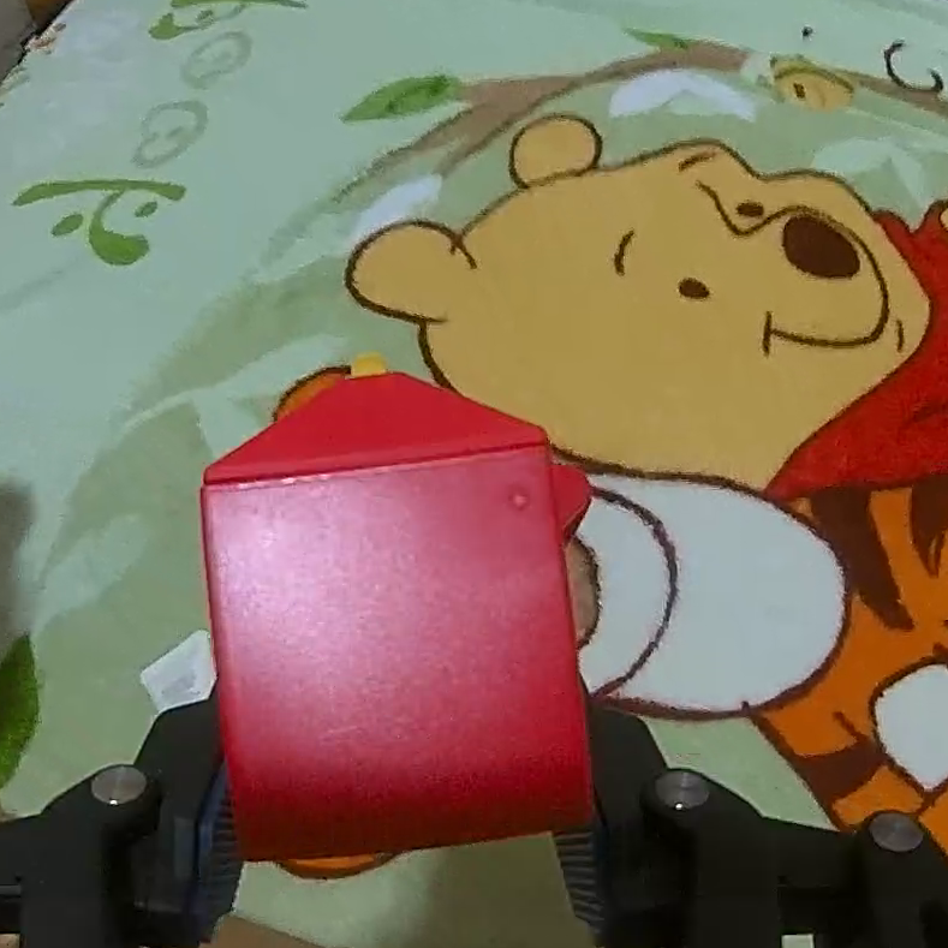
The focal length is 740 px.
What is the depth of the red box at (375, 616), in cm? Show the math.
True span ≈ 3.9 cm
Opposite edges: (211, 632), (570, 598)
Span in the image = √((570 - 211)² + (632 - 598)²) = 361 px
Depth = focal length · true span / span in the image = 740 · 3.9 / 361 = 8.0 cm
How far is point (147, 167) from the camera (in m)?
0.55
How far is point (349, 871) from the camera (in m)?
0.28
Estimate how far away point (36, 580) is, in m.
0.38
